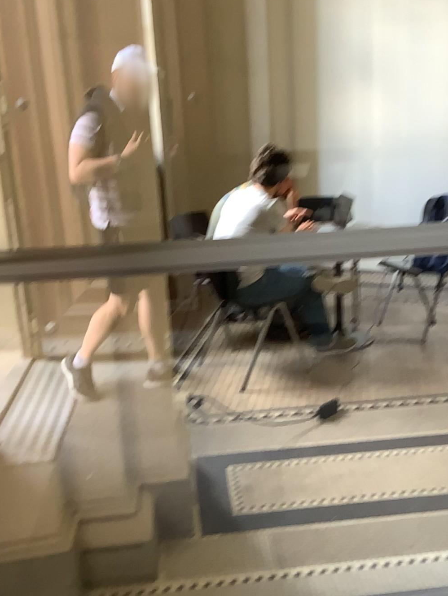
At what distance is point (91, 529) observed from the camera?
2.33 metres

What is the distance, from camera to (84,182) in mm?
2150

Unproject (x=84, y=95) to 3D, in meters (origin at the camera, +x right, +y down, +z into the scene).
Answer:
(-0.41, -0.60, 2.19)

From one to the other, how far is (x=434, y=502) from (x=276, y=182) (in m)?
1.94

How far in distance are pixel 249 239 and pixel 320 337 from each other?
100 inches

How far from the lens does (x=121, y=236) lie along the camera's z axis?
2261mm

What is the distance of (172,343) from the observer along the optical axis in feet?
14.8

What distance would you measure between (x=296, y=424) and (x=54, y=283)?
169 cm

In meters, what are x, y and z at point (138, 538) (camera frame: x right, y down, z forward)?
(-0.28, 0.79, 2.36)

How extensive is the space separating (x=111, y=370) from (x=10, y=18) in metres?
1.09

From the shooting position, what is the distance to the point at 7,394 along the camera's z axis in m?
2.07

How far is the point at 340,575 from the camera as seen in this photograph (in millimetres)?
2313

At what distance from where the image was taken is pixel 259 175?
13.0ft

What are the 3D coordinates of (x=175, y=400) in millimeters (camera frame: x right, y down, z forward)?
(-201, 430, 2996)

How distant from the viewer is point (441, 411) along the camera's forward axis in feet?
11.5

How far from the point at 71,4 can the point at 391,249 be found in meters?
1.13

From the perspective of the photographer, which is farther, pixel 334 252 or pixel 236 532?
pixel 236 532

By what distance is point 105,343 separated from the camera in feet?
7.68

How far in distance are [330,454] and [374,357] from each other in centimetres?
120
